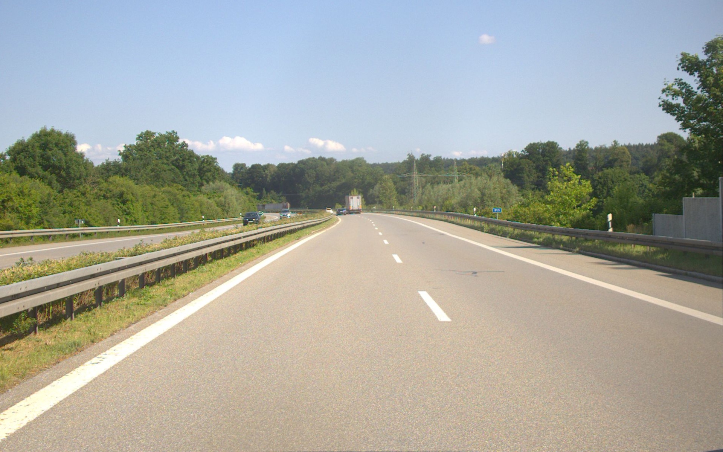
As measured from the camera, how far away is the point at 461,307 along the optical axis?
1931 cm

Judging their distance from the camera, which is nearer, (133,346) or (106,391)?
(106,391)

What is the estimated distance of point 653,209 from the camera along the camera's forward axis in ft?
166

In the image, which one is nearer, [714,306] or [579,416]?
[579,416]

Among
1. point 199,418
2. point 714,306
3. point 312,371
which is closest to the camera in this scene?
point 199,418

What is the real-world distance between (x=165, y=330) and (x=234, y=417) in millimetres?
6610

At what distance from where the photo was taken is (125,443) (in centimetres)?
821

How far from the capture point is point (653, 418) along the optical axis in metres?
9.42

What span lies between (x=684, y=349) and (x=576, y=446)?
19.7ft

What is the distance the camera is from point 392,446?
817cm

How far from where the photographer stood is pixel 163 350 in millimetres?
13513

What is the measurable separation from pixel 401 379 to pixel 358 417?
2039mm

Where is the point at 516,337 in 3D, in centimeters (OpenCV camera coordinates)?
(184, 135, 1507)

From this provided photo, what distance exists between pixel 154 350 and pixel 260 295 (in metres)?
8.30

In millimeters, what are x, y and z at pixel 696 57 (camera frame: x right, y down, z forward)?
(11363, -5489, 43409)

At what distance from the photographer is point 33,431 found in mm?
8707

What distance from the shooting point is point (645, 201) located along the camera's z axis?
55.1 metres

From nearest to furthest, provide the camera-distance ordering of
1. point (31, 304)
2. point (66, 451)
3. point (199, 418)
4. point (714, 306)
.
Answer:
point (66, 451)
point (199, 418)
point (31, 304)
point (714, 306)

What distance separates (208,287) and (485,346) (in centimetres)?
1068

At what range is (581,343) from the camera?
48.0 feet

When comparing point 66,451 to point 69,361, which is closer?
point 66,451

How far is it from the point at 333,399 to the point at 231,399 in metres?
0.80

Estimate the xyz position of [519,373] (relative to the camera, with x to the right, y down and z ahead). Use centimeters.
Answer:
(146, 138, 1181)
